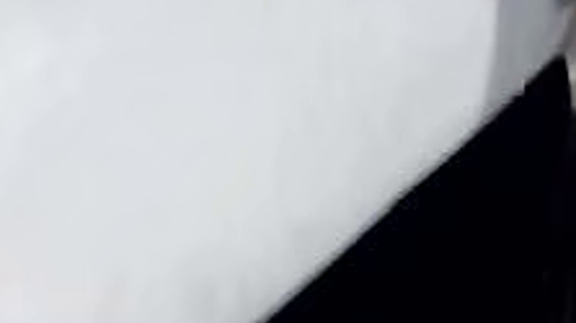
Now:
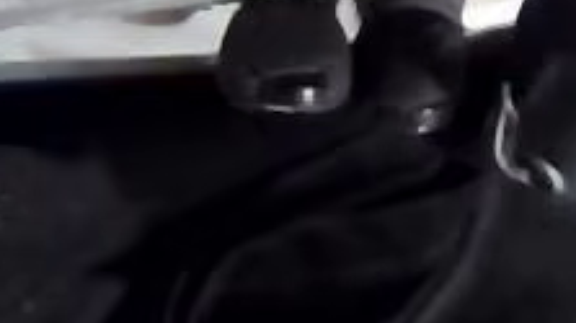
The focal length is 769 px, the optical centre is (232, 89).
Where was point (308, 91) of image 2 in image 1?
moved
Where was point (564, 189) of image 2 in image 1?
on the gripper
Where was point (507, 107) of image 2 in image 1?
on the gripper
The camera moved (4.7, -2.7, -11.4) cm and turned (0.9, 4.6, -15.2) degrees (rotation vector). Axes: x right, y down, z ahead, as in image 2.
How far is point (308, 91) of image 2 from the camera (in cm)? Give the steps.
Match in image 1: it moved, so can't triangulate
Estimated depth ≈ 11.0 cm
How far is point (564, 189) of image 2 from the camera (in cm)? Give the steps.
Match in image 1: it moves with the camera, so can't triangulate
Estimated depth ≈ 10.5 cm
